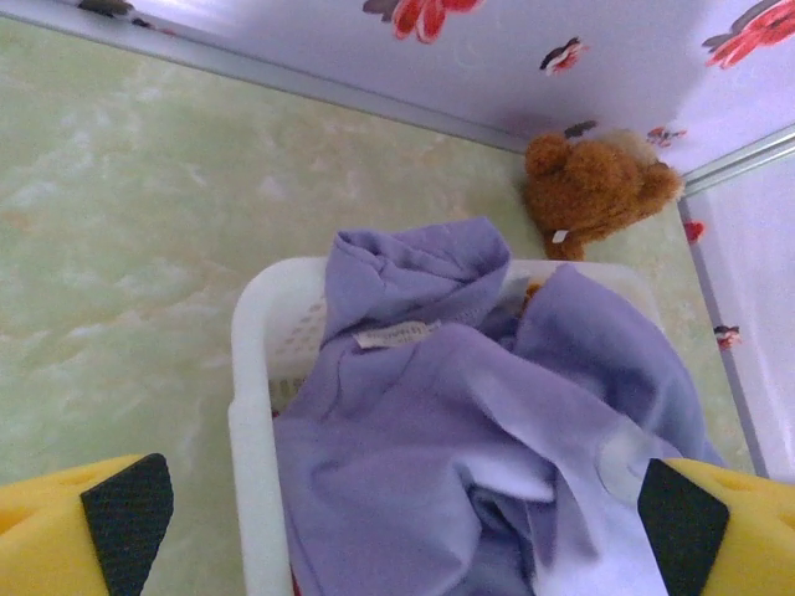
If a pan meant to centre the brown plush toy went the wrong way, which edge of the view would the brown plush toy drift toward, right or left?
Answer: right
Were the brown plush toy exchanged with an item placed at the very middle of the picture, in which direction, right or left, would the brown plush toy be carried?
Answer: left
